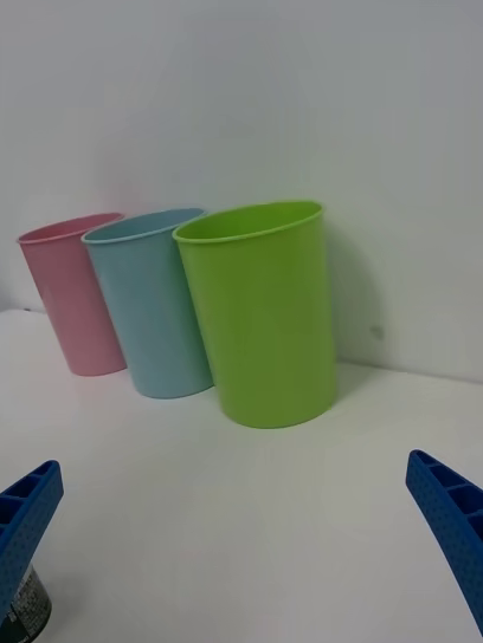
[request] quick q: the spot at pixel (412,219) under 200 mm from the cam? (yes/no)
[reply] no
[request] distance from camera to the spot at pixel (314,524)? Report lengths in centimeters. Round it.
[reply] 39
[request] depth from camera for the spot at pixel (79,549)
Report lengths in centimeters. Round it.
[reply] 40
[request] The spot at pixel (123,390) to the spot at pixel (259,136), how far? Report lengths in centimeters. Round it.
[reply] 39
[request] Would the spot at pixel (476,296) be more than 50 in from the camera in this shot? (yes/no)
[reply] no
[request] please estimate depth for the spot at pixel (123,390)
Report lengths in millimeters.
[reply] 670
